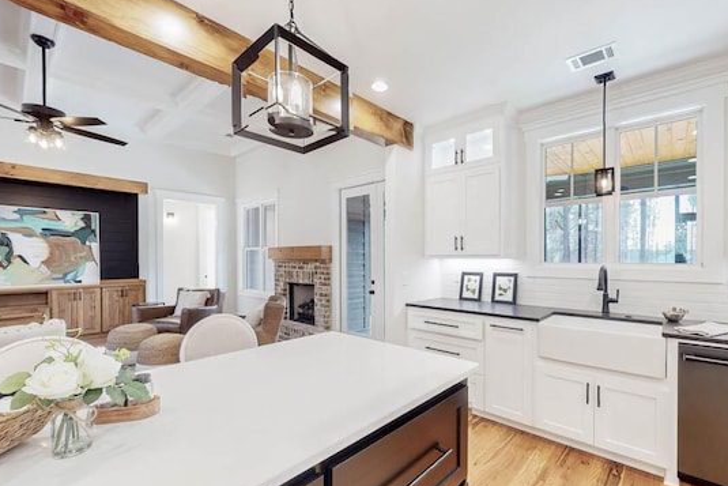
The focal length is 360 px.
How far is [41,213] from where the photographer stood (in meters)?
5.27

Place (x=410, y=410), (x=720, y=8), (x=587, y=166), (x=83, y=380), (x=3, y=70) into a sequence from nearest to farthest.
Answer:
1. (x=83, y=380)
2. (x=410, y=410)
3. (x=720, y=8)
4. (x=587, y=166)
5. (x=3, y=70)

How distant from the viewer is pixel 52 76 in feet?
13.0

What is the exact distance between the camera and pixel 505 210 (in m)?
3.20

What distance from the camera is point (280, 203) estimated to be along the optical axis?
6.07 m

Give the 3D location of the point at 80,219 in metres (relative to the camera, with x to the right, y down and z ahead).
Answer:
(-4.00, -0.31, 5.55)

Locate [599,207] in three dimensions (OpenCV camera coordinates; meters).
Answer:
(2.06, -0.31, 3.01)

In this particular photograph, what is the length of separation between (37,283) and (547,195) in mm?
6347

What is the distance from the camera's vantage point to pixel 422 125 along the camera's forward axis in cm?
378

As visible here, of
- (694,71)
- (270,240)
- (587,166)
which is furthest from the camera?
(270,240)

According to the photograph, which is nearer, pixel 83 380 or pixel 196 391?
pixel 83 380

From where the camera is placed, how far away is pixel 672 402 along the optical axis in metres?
2.02

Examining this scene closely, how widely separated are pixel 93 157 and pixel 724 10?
7029mm

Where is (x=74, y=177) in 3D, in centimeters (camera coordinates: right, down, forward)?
(-395, -88, 538)

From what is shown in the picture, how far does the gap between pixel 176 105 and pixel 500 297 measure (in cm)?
432

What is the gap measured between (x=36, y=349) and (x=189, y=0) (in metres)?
1.86

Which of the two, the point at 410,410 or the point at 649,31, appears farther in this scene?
the point at 649,31

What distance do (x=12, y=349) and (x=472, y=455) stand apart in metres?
2.57

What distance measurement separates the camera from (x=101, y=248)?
5677mm

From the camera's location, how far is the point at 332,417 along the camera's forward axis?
102 cm

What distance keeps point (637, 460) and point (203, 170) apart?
702cm

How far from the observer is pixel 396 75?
2.85 meters

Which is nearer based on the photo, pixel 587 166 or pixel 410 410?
pixel 410 410
